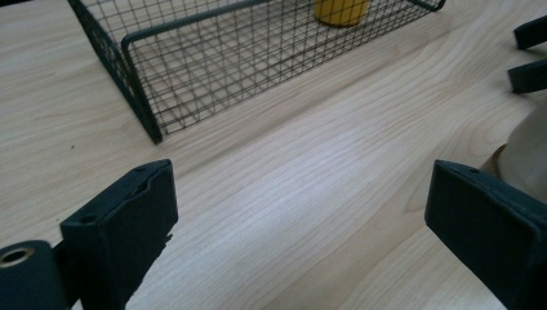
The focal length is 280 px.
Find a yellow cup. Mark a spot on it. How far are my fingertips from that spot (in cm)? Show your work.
Where the fingertips would meet: at (297, 173), depth ≈ 11.4 cm
Yellow cup: at (330, 14), depth ≈ 29.9 cm
Forward = object depth - fingertip depth = 29.9 - 11.4 = 18.5 cm
Right of the fingertips ≈ 5.2 cm
Down from the fingertips ≈ -15.8 cm
Distance = √(forward² + right² + down²) = √(18.5² + 5.2² + (-15.8)²) = 24.9 cm
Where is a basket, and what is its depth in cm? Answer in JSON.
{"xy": [194, 54], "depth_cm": 27.8}
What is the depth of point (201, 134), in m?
0.212
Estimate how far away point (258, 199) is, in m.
0.179
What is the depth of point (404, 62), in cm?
27.6
